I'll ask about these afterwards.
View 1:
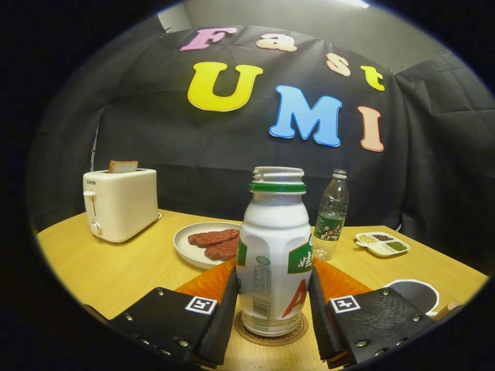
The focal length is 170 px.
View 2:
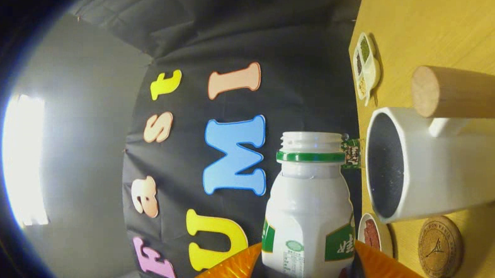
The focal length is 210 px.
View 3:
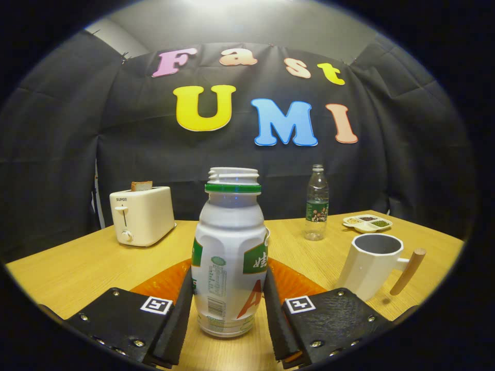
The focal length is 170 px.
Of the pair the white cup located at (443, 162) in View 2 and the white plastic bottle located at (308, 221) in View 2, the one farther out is the white plastic bottle.
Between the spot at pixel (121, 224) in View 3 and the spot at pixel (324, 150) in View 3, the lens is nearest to the spot at pixel (121, 224) in View 3.
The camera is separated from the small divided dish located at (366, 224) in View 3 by 0.423 m.
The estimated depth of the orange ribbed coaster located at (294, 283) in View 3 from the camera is 0.090 m.
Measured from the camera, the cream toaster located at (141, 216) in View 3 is 0.320 m away.
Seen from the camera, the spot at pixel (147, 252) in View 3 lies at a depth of 0.291 m.
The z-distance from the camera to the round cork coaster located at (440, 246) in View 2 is 0.094 m.
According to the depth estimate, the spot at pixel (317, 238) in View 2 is 0.083 m from the camera.
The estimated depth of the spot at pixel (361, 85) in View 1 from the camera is 0.671 m.
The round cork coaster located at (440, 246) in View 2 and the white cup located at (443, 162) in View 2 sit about 0.140 m from each other.
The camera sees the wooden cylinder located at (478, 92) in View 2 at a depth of 0.029 m.
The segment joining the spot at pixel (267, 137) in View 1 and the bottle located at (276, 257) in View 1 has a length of 0.655 m.
